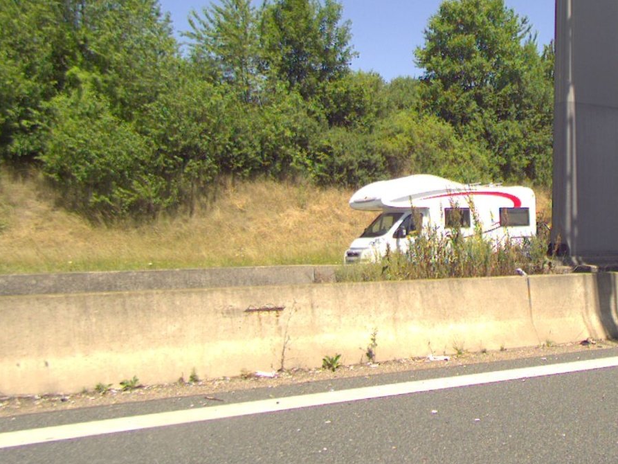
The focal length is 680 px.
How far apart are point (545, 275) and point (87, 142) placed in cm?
2443

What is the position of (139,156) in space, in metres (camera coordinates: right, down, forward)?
(-7.85, -3.47, 33.76)

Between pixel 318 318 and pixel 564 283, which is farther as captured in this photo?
pixel 564 283

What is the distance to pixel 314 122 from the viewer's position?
36.5 metres

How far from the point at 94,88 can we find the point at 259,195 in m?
8.51

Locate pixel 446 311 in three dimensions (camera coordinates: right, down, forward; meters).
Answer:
(1.46, 0.82, 7.14)

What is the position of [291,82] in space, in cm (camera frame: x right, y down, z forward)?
(-95, -825, 3946)

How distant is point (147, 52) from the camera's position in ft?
107

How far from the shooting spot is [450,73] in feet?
143

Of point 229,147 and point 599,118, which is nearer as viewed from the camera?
point 599,118

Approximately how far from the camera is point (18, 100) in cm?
3144

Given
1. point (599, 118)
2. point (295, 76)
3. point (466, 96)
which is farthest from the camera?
point (466, 96)

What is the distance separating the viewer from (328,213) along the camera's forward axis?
3363 cm

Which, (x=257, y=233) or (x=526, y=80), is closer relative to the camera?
(x=257, y=233)

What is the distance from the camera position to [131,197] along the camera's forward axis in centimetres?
3114

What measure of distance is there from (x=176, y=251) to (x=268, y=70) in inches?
458

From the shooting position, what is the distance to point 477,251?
25.9 feet

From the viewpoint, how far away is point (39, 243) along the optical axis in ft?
87.6

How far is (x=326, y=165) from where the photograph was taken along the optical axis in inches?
1437

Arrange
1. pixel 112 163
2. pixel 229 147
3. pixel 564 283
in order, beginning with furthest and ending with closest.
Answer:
pixel 229 147 → pixel 112 163 → pixel 564 283

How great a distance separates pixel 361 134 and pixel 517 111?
1487cm

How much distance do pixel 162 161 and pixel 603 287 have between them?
91.8 ft

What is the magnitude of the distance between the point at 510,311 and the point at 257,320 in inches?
115
